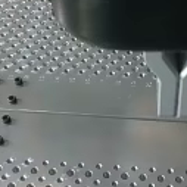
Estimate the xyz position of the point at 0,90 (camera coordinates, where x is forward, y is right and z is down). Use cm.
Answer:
(58.2, -11.6, -0.4)

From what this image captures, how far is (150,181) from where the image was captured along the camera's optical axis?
485 mm

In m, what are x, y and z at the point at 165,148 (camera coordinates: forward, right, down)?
(0.511, 0.083, 0.063)

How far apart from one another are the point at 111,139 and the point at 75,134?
42mm

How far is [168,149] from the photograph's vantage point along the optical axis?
0.51 metres

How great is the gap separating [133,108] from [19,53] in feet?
0.59

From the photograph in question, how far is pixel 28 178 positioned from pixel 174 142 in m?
0.17

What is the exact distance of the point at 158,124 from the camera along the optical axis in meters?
0.53

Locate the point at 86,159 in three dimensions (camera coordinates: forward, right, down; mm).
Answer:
(510, -8, 75)

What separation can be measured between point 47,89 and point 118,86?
9.0cm

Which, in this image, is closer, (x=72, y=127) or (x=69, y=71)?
(x=72, y=127)

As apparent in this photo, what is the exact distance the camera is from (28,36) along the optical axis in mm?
645

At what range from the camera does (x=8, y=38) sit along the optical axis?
2.109 ft

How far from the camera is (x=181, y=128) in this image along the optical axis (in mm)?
526

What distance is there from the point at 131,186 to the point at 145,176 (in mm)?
18

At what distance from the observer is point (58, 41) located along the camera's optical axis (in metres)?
0.63

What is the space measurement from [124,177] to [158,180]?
38 mm

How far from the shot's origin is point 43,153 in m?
0.52

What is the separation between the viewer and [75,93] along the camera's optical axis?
0.57 m
